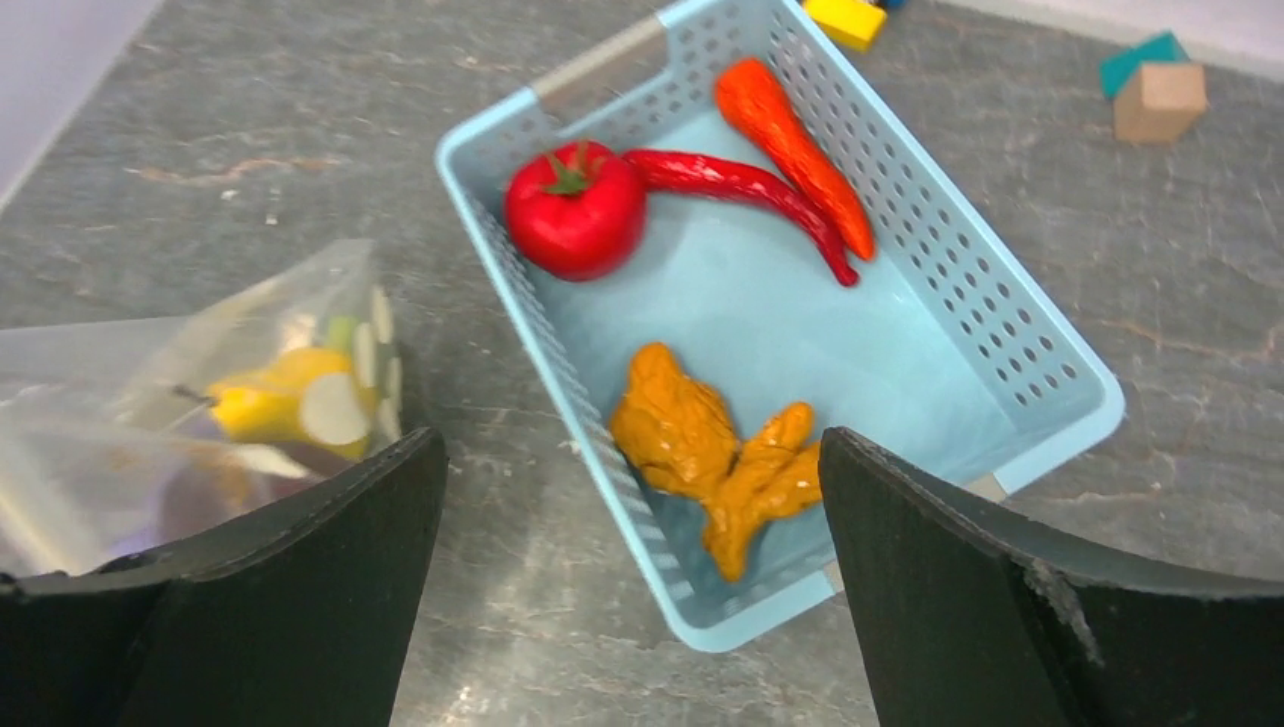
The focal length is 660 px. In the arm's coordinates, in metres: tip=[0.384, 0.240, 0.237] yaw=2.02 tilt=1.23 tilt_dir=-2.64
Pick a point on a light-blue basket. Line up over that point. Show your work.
Light-blue basket: at (933, 356)
Where the gripper would land: (697, 532)
Error right in the image ≈ 0.133 m
Error up in the image ≈ 0.091 m
Image right, in the arm's axes = (cos(yaw), sin(yaw)) = (cos(2.02), sin(2.02)) = (-0.434, 0.901)
Image up, in the arm's axes = (-sin(yaw), cos(yaw)) = (-0.901, -0.434)
Move = error right × image right + error up × image up = 0.133 × (-0.434, 0.901) + 0.091 × (-0.901, -0.434) = (-0.140, 0.080) m
New position = tip + move = (0.384, 0.240) + (-0.140, 0.080) = (0.244, 0.320) m
Distance to move = √((-0.140)² + 0.080²) = 0.161 m
Lined up before moving (within 0.02 m)? 0.161 ≥ 0.02, so no
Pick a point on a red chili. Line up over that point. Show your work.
Red chili: at (680, 173)
Where the gripper would land: (697, 532)
Error right in the image ≈ -0.001 m
Error up in the image ≈ 0.203 m
Image right, in the arm's axes = (cos(yaw), sin(yaw)) = (cos(2.02), sin(2.02)) = (-0.434, 0.901)
Image up, in the arm's axes = (-sin(yaw), cos(yaw)) = (-0.901, -0.434)
Move = error right × image right + error up × image up = -0.001 × (-0.434, 0.901) + 0.203 × (-0.901, -0.434) = (-0.182, -0.089) m
New position = tip + move = (0.384, 0.240) + (-0.182, -0.089) = (0.202, 0.151) m
Distance to move = √((-0.182)² + (-0.089)²) = 0.203 m
Lined up before moving (within 0.02 m)? 0.203 ≥ 0.02, so no
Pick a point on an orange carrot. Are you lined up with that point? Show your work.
Orange carrot: at (751, 97)
Where the gripper would land: (697, 532)
Error right in the image ≈ 0.043 m
Error up in the image ≈ 0.243 m
Image right, in the arm's axes = (cos(yaw), sin(yaw)) = (cos(2.02), sin(2.02)) = (-0.434, 0.901)
Image up, in the arm's axes = (-sin(yaw), cos(yaw)) = (-0.901, -0.434)
Move = error right × image right + error up × image up = 0.043 × (-0.434, 0.901) + 0.243 × (-0.901, -0.434) = (-0.238, -0.067) m
New position = tip + move = (0.384, 0.240) + (-0.238, -0.067) = (0.146, 0.173) m
Distance to move = √((-0.238)² + (-0.067)²) = 0.247 m
Lined up (within 0.02 m)? 0.247 ≥ 0.02, so no
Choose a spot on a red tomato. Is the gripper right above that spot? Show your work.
Red tomato: at (577, 193)
Where the gripper would land: (697, 532)
Error right in the image ≈ -0.055 m
Error up in the image ≈ 0.173 m
Image right, in the arm's axes = (cos(yaw), sin(yaw)) = (cos(2.02), sin(2.02)) = (-0.434, 0.901)
Image up, in the arm's axes = (-sin(yaw), cos(yaw)) = (-0.901, -0.434)
Move = error right × image right + error up × image up = -0.055 × (-0.434, 0.901) + 0.173 × (-0.901, -0.434) = (-0.132, -0.125) m
New position = tip + move = (0.384, 0.240) + (-0.132, -0.125) = (0.252, 0.115) m
Distance to move = √((-0.132)² + (-0.125)²) = 0.182 m
Lined up (within 0.02 m)? 0.182 ≥ 0.02, so no
